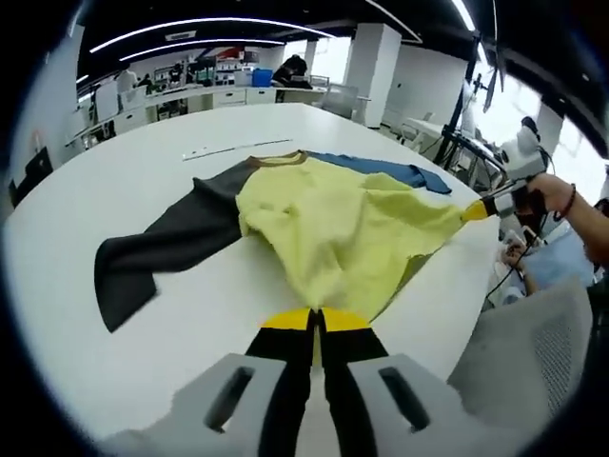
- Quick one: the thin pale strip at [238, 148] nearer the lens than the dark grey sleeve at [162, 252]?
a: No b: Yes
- a
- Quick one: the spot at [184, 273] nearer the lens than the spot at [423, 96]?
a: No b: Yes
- b
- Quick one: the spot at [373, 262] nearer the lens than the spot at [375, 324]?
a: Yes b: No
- b
